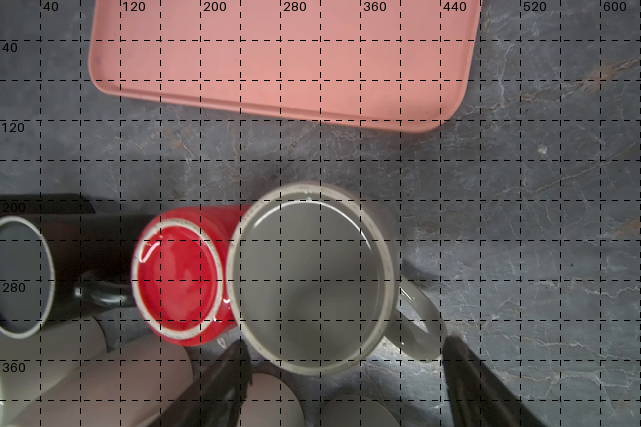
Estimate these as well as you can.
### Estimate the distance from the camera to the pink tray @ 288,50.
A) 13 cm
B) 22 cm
B) 22 cm

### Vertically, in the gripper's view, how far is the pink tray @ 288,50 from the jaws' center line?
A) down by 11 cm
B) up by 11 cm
B) up by 11 cm

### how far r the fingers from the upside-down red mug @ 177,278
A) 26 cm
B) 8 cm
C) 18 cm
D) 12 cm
D) 12 cm

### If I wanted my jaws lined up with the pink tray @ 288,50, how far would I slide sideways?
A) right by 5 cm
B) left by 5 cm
B) left by 5 cm

